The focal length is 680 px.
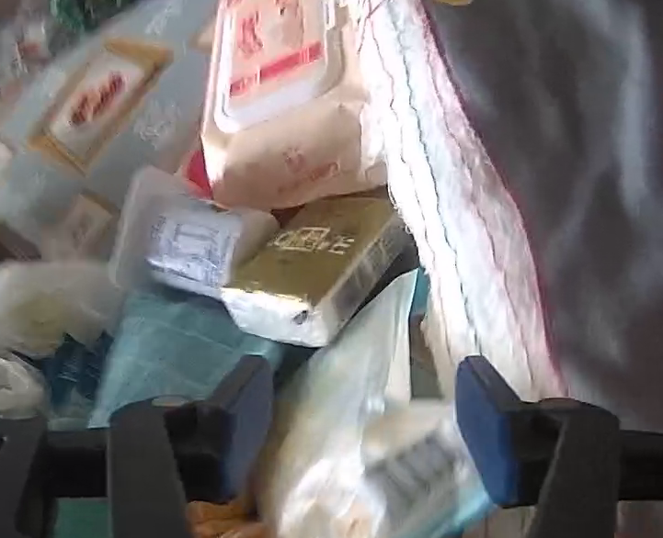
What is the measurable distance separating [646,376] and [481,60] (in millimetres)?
142

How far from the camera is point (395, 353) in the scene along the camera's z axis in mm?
240

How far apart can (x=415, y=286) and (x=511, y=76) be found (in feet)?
0.30

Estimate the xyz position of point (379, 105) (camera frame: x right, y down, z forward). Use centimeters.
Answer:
(2.0, -7.1, 29.2)

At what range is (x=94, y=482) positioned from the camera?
0.291 ft

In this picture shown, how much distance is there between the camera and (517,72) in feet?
0.85

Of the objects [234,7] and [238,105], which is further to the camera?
[234,7]

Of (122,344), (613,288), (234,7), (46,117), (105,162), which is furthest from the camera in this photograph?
(46,117)

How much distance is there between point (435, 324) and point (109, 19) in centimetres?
177.5

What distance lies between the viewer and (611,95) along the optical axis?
242mm

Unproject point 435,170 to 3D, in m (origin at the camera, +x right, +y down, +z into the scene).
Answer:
(0.039, -0.037, 0.253)

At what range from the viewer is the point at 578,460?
0.08 meters

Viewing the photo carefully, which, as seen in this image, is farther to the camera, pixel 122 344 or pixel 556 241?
pixel 122 344

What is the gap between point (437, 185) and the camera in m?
0.25

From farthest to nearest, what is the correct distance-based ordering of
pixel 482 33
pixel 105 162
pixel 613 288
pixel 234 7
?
pixel 105 162 > pixel 234 7 > pixel 482 33 > pixel 613 288

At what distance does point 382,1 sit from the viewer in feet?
0.98

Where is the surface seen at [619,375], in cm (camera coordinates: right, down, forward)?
(8.5, 3.3, 19.2)

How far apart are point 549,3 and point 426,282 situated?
135 mm

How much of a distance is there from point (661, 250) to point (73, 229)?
1.285ft

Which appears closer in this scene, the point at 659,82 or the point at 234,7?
the point at 659,82

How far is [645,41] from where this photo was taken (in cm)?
24.6

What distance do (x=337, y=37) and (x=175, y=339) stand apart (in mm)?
168

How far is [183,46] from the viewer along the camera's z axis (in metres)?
0.52
